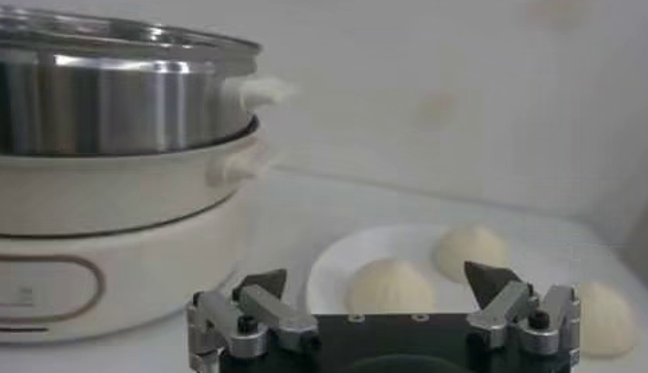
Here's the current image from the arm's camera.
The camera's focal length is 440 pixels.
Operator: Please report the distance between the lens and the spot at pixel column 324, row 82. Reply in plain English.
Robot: It's roughly 70.4 centimeters from the lens.
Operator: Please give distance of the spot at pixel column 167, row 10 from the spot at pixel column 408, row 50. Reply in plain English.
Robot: I get 38.7 centimeters.
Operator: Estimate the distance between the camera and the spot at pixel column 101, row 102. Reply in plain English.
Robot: Roughly 26.1 centimeters from the viewpoint.
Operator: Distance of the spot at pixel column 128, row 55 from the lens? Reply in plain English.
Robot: It's 26.8 centimeters away.
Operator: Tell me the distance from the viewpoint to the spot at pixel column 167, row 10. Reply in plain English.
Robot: It's about 70.9 centimeters away.
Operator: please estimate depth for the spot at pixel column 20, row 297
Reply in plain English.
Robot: That's 28.9 centimeters.
